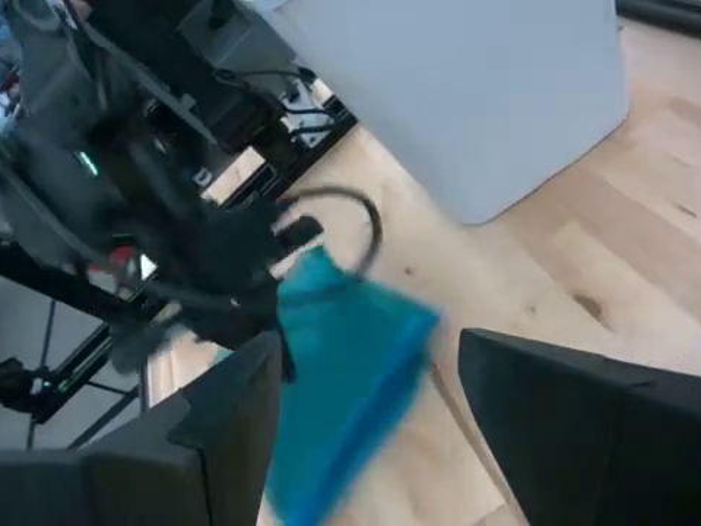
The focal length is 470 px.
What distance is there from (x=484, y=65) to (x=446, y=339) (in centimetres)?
22.6

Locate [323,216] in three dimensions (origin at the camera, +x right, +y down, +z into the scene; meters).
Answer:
(-0.036, -0.060, 0.614)

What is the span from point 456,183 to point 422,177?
3.0 cm

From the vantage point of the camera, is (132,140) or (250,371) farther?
(132,140)

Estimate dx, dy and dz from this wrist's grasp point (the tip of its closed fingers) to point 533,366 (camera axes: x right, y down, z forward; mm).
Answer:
(27, -2, -28)

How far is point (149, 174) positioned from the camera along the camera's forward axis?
29.5 cm

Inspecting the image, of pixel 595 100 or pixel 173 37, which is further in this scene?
pixel 173 37

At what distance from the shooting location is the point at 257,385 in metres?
0.08

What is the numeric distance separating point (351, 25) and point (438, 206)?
24.9 cm

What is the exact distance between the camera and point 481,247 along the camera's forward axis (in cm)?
45.2

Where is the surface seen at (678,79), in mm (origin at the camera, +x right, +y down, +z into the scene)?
(279, -156, 417)

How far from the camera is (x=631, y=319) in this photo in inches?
13.69

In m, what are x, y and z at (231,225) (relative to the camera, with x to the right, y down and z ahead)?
(-0.076, -0.023, 0.295)

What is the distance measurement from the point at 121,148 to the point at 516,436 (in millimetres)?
285

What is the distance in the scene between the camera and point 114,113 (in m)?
0.29

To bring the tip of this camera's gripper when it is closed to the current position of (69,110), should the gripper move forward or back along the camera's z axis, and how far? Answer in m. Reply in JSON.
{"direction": "forward", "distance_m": 0.175}

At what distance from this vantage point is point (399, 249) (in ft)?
1.67

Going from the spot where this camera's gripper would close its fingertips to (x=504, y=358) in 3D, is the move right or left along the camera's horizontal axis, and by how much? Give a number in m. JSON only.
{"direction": "right", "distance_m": 0.024}

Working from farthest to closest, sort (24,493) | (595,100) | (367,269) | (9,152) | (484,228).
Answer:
(367,269), (484,228), (595,100), (9,152), (24,493)

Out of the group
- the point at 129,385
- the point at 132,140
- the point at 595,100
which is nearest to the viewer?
the point at 132,140

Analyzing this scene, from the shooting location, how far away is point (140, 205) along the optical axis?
0.949 feet

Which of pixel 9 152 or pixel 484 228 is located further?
pixel 484 228

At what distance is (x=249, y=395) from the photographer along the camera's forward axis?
7.5 cm

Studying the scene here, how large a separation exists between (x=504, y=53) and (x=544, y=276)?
17.9 cm

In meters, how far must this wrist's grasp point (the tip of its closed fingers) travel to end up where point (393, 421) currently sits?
0.33

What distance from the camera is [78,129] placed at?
280 mm
